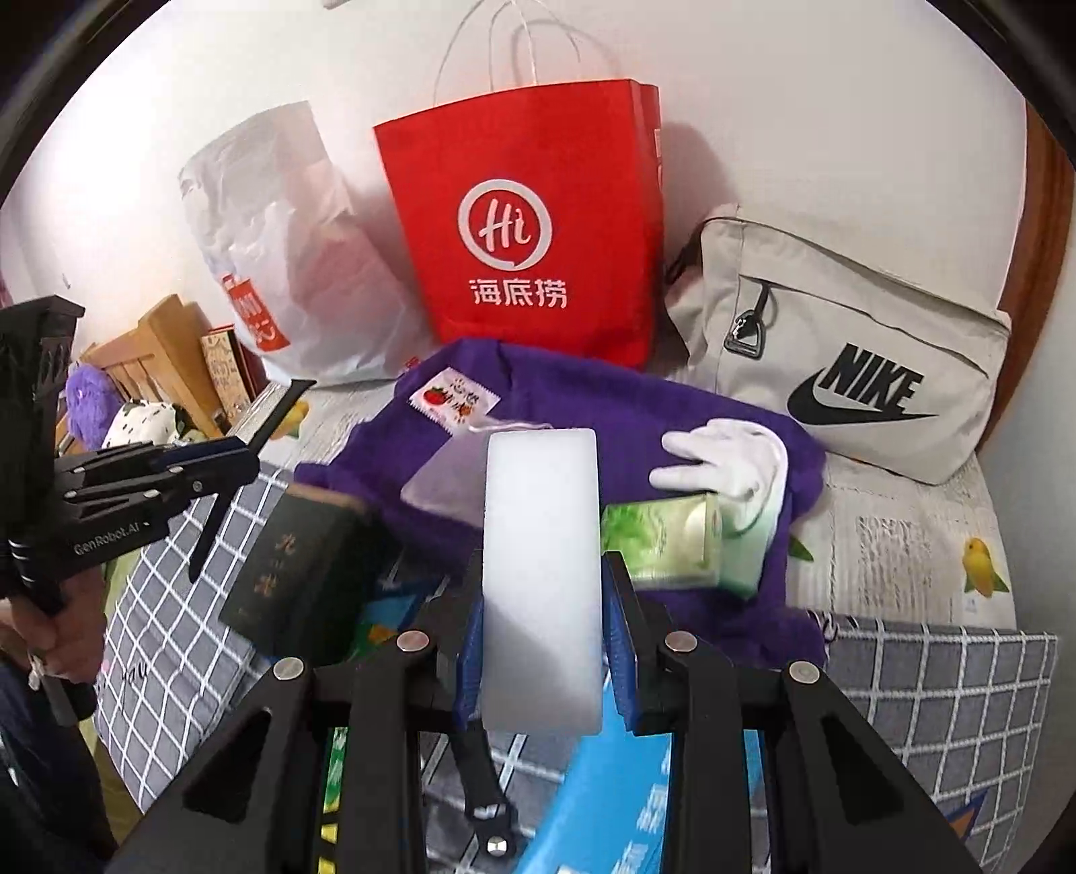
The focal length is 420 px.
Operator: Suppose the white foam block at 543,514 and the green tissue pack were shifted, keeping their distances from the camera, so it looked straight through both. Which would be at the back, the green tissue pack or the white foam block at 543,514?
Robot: The green tissue pack.
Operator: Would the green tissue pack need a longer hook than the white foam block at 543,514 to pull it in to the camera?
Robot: Yes.
